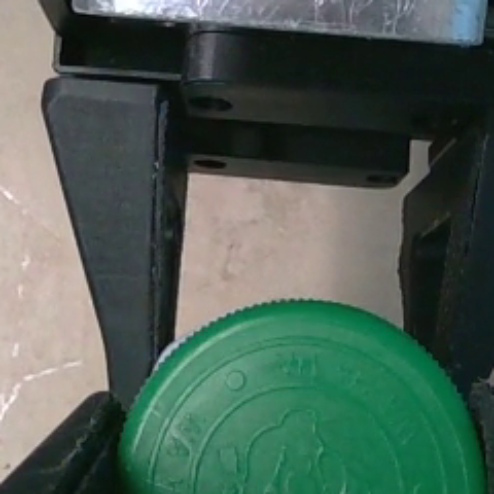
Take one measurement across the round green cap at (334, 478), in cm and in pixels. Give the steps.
Actual span ≈ 3.7 cm
Edge pixels: (122, 478), (484, 478)
Apparent span = 484 - 122 = 362 px
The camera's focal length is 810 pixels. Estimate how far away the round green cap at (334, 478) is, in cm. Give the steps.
Distance from the camera = focal length × actual span / apparent span = 810 × 3.7 / 362 = 8.3 cm
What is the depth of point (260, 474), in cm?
8.1
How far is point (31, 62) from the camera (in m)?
0.37
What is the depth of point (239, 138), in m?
0.18
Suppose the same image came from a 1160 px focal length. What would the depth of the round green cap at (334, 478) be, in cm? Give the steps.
Distance from the camera = focal length × actual span / apparent span = 1160 × 3.7 / 362 = 11.9 cm
